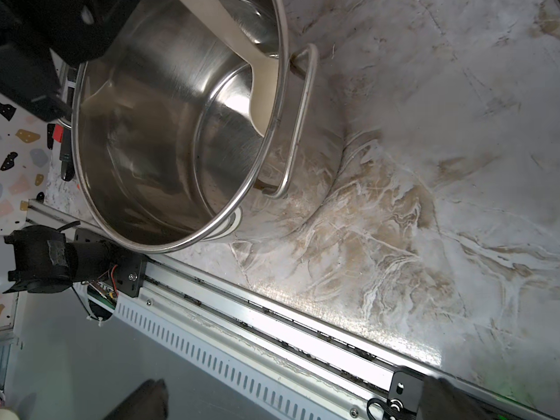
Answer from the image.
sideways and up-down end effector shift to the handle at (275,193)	0.017 m left, 0.013 m up.
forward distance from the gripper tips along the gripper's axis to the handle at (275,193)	0.132 m.
